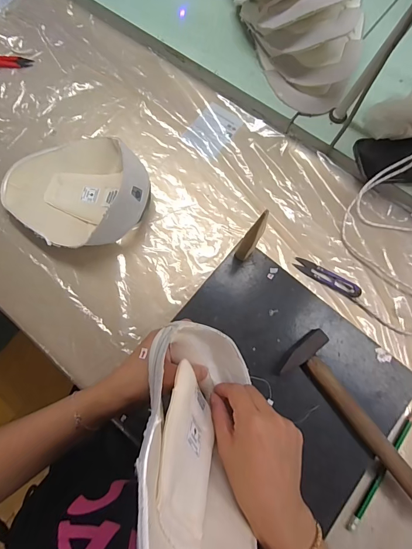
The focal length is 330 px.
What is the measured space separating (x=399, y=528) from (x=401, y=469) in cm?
8.5

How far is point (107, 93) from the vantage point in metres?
0.577

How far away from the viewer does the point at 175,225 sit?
0.533m

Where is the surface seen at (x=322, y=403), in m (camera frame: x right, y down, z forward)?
(0.146, 0.163, 0.462)

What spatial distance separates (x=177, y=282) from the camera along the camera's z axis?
50.8 cm

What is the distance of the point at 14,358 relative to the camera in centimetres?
113.5

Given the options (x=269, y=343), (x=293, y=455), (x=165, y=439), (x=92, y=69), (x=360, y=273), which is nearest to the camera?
(x=165, y=439)

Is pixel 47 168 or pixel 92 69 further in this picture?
pixel 92 69

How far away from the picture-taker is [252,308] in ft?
1.593

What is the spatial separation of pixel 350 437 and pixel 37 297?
0.468 metres

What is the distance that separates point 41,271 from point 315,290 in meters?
0.421

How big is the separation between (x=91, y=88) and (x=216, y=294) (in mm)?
455

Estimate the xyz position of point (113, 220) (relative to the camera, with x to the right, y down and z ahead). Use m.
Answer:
(-0.132, -0.078, 0.453)

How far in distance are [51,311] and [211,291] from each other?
0.798 feet

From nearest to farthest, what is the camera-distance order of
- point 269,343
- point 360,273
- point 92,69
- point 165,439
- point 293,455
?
point 165,439, point 293,455, point 269,343, point 360,273, point 92,69

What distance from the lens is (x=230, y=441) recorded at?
0.336 meters

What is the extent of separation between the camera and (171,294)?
503 mm

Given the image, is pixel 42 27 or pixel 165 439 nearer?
pixel 165 439

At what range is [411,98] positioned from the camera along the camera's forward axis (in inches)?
20.61

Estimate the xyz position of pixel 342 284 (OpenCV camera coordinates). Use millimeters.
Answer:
(200, 11, 519)

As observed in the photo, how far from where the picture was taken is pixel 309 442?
0.454 meters

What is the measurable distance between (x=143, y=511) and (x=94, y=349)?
0.967 ft

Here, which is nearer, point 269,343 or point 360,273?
point 269,343
